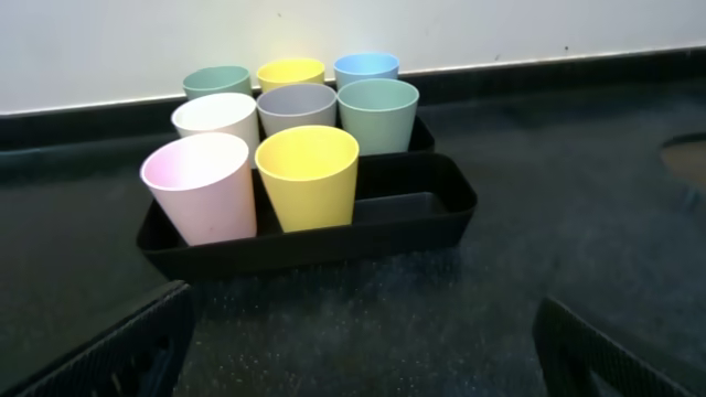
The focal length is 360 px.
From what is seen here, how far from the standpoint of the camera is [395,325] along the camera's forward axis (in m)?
0.24

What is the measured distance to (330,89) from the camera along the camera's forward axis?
1.119 feet

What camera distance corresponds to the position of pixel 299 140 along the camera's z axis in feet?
0.94

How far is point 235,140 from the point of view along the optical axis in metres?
0.28

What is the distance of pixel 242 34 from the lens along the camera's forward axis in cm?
42.4

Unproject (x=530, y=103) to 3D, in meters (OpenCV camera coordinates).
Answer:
(0.255, -0.133, 0.491)

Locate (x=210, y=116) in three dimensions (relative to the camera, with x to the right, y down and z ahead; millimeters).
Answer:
(-130, -80, 344)

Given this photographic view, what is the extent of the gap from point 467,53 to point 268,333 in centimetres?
43.0

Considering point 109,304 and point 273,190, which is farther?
point 109,304

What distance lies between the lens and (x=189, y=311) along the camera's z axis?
0.10m

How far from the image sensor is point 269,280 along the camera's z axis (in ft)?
0.92

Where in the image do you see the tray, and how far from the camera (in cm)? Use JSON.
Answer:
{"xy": [221, 256], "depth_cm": 26.5}

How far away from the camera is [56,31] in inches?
15.61

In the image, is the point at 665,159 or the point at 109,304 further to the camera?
the point at 665,159

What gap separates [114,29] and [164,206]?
29.0 cm

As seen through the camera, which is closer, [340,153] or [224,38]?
[340,153]

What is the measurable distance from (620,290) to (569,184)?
12.8 centimetres

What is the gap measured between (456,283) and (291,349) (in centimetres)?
12.9
